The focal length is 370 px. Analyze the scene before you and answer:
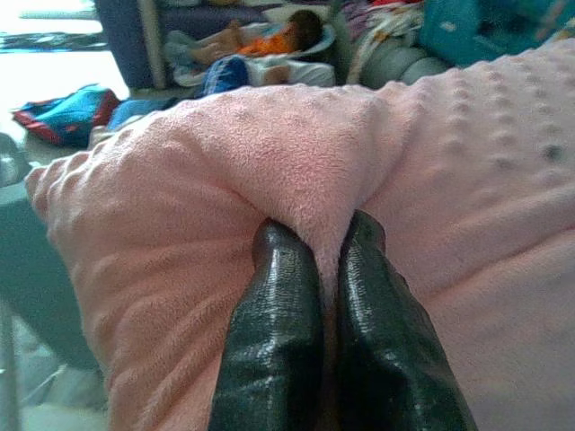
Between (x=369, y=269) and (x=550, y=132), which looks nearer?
(x=369, y=269)

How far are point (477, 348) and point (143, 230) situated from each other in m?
0.10

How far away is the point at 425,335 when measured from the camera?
0.06m

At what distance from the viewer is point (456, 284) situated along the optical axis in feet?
0.34

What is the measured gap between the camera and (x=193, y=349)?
3.61 inches

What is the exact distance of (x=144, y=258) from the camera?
0.363 ft

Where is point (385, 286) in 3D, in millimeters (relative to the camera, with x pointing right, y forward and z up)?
(17, 65, -12)

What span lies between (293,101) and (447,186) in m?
0.06

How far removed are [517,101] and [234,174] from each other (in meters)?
0.14

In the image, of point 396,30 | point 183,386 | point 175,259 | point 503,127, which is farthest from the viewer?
point 396,30

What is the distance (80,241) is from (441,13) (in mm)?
1125

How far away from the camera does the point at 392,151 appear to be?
0.387 feet

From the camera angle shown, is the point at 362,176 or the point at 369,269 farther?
the point at 362,176

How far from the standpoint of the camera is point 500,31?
2.767 feet

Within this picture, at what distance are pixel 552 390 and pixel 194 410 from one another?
0.08m

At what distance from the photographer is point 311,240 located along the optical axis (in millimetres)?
74

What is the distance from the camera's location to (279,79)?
98.1cm

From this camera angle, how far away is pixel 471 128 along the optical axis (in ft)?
0.46

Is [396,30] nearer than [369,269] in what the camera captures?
No

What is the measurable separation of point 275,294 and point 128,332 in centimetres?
5.6

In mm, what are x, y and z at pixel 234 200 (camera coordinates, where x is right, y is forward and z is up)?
(-17, 106, 5)

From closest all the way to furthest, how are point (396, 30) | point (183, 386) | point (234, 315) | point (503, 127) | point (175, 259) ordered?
1. point (234, 315)
2. point (183, 386)
3. point (175, 259)
4. point (503, 127)
5. point (396, 30)

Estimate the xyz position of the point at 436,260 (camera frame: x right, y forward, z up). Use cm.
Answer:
(4.2, 10.6, -1.2)
